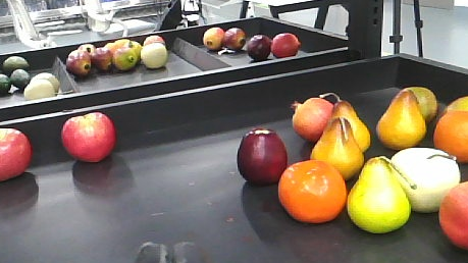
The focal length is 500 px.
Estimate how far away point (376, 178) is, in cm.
60.2
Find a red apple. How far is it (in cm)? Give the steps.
Position in the image: (2, 153)
Edges: (2, 128), (2, 180)
Apparent size = 180 - 128 = 52 px
Real size ≈ 9.3 cm
Depth = focal length × real size / apparent size = 500 × 9.3 / 52 = 89.4 cm
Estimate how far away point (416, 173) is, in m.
0.62
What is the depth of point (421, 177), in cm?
61.7
